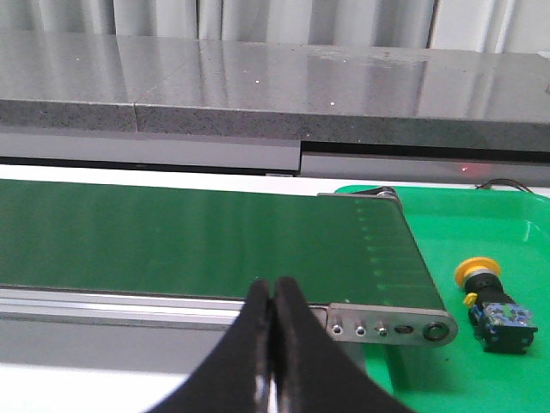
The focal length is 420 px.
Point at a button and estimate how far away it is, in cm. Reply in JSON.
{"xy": [490, 302], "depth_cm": 33.6}
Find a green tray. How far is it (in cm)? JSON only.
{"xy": [516, 388], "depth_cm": 30.0}
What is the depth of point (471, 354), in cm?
32.7
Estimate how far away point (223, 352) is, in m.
0.078
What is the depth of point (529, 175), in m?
0.591
